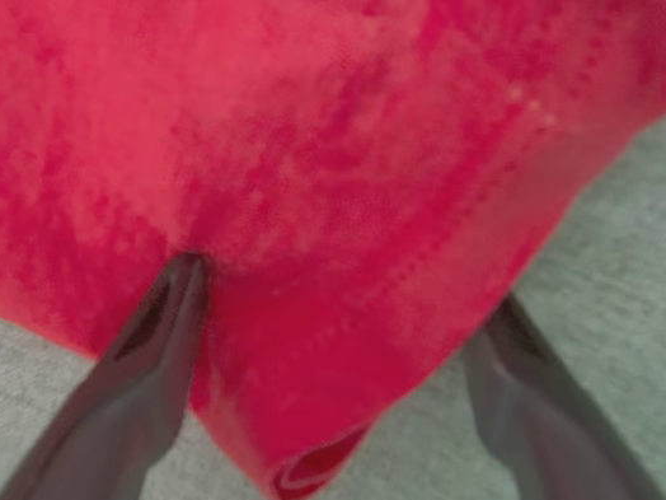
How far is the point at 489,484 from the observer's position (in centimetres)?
8.5

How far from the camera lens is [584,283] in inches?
2.80

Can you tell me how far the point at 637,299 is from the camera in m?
0.07

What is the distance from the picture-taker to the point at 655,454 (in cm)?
7.8

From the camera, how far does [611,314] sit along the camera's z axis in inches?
2.83
